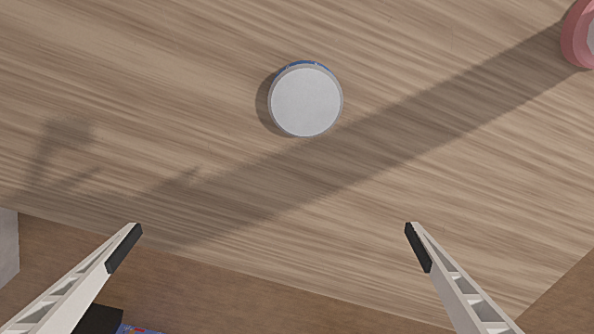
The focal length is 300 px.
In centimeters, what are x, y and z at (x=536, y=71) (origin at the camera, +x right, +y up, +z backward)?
(28.0, 11.2, -35.4)

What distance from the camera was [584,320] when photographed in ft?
4.841

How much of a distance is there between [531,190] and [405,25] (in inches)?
11.87

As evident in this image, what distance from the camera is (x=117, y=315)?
55.04 inches

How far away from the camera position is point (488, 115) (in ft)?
1.239

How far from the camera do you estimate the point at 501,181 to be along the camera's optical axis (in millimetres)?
421

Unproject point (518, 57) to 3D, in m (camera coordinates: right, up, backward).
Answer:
(0.255, 0.125, -0.347)

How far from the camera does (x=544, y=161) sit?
1.335ft

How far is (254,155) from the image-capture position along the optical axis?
402 mm

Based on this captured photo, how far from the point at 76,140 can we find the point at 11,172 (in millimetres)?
113

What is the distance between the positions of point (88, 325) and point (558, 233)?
1675mm

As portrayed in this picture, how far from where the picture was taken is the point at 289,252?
47.9 cm

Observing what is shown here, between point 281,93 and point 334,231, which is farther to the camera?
point 334,231

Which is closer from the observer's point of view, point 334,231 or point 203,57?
point 203,57

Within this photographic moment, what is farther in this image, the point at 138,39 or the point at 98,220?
the point at 98,220

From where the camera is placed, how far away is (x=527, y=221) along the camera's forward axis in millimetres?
454

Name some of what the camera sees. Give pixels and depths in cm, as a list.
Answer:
- can (304, 100): 33.3 cm

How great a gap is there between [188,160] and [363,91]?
0.244 meters
